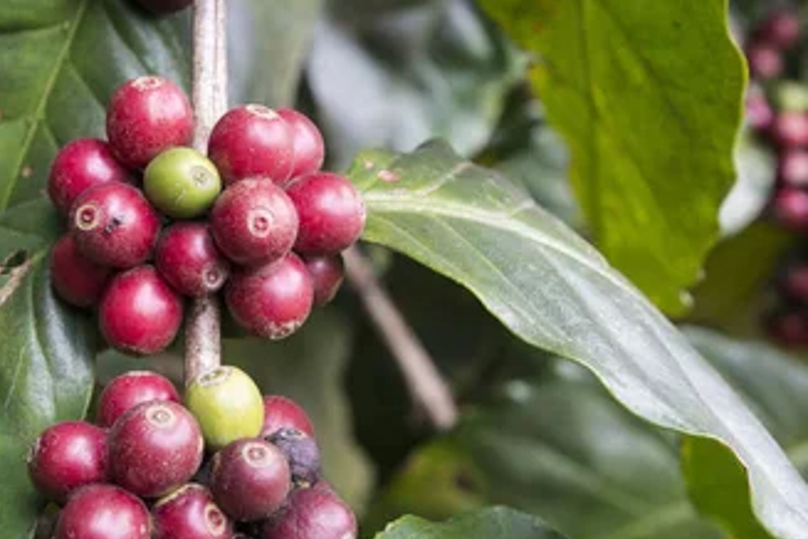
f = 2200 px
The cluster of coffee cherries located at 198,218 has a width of 4.4 centimetres.
